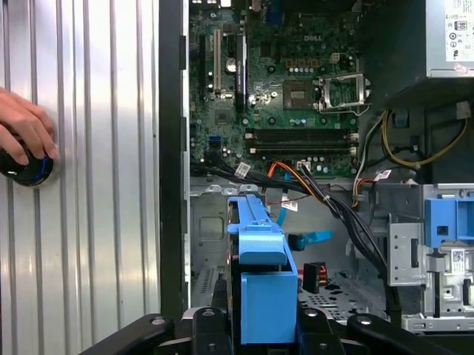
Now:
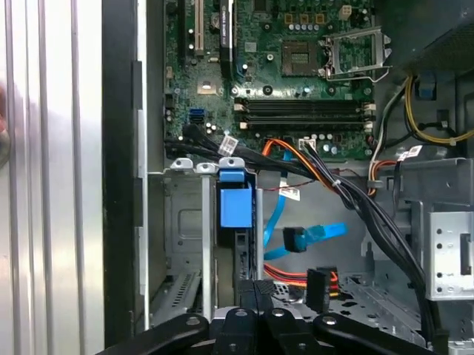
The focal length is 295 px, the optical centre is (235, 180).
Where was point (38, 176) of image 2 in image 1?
[84, 189]
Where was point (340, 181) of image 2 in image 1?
[329, 196]
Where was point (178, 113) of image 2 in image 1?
[199, 139]
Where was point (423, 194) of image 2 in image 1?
[391, 208]
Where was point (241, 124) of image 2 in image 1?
[251, 149]
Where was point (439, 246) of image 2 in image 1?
[396, 247]
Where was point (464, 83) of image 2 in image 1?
[431, 115]
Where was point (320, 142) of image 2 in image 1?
[314, 163]
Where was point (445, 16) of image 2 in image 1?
[405, 76]
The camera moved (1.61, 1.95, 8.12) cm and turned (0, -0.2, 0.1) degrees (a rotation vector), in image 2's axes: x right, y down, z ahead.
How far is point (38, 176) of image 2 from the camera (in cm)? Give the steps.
Same point in image 1: (84, 189)
Lens distortion: small
Corrected for the turn = (84, 189) rotated by (0, 0.2, -0.1) degrees = (85, 189)
Shift in x = 85 - 38 = 47 px
Pixels from centre = 85 - 235 = -150 px
Depth = (focal length · move right - pixels from centre · move ahead) / shift = (295 · 1.61 - (-150) · 8.12) / 47 = (474.95 - (-1218)) / 47 = 1692.95 / 47 = 36.0 cm
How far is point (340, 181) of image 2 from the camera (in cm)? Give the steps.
Same point in image 1: (329, 196)
Lens distortion: small
Corrected for the turn = (329, 196) rotated by (0, 0.2, -0.1) degrees = (330, 196)
Shift in y = 196 - 181 = 15 px
Pixels from centre = 196 - 180 = 16 px
Depth = (focal length · move down - pixels from centre · move ahead) / shift = (295 · 1.95 - 16 · 8.12) / 15 = (575.25 - 129.92) / 15 = 445.33 / 15 = 29.7 cm
